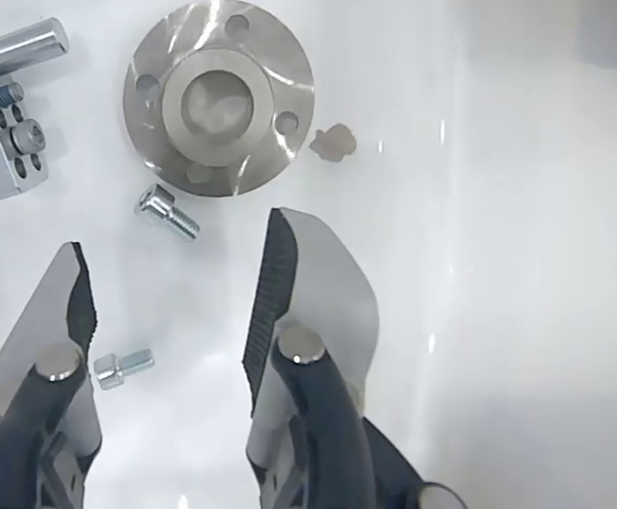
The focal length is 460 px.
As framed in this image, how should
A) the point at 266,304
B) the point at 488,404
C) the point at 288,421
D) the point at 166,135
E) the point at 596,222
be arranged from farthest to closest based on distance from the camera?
the point at 488,404, the point at 596,222, the point at 166,135, the point at 266,304, the point at 288,421

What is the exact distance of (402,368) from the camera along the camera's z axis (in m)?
0.19

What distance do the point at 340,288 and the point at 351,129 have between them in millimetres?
65

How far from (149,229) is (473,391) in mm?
141

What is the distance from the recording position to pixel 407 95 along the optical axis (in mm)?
145

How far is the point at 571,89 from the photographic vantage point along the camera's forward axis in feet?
0.50

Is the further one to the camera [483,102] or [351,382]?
[483,102]

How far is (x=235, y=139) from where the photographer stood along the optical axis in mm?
137

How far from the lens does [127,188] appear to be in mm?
143

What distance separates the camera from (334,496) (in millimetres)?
68

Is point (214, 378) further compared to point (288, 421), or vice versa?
point (214, 378)

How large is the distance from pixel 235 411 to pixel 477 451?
104 mm

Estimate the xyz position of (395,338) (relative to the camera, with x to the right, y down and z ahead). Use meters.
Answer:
(0.031, 0.032, 0.184)

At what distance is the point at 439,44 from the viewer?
0.14 meters

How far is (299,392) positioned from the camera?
8.2 cm

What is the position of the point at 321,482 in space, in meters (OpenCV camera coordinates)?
(0.001, 0.033, 0.070)

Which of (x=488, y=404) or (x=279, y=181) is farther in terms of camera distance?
(x=488, y=404)

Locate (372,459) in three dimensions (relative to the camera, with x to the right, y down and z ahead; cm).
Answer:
(1.0, 3.5, 8.3)

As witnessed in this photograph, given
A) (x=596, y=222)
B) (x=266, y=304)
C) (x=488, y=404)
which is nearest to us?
(x=266, y=304)

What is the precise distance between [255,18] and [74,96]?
61 mm

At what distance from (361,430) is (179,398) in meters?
0.12

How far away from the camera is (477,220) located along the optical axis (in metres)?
0.17
